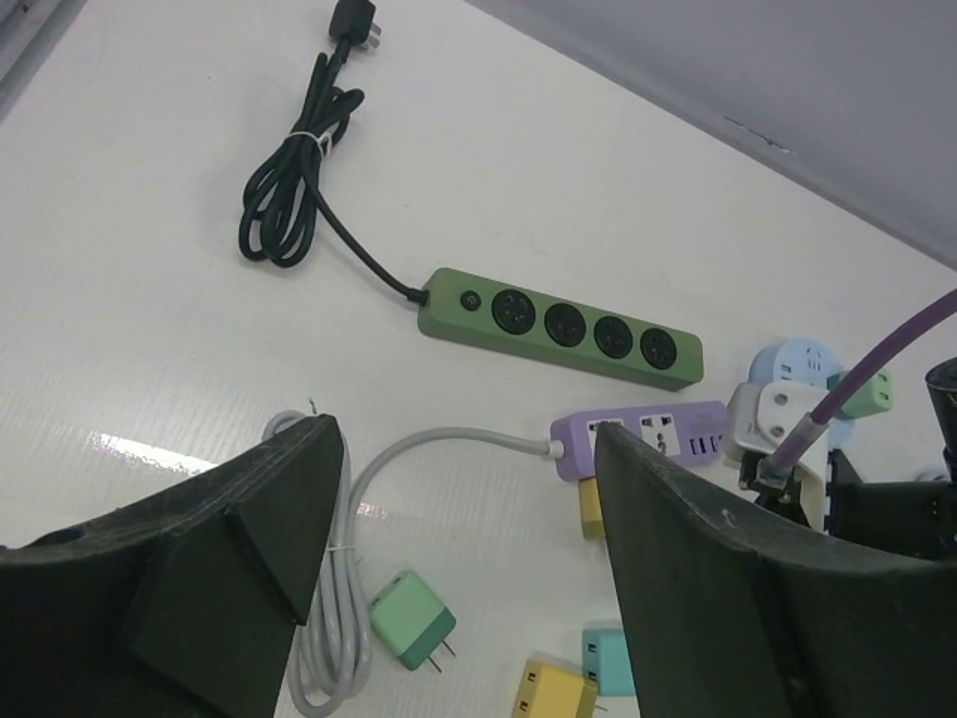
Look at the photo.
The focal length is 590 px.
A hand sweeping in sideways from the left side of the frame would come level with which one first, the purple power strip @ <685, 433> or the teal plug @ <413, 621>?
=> the teal plug
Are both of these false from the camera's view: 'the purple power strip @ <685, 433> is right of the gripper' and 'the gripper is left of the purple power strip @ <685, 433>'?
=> no
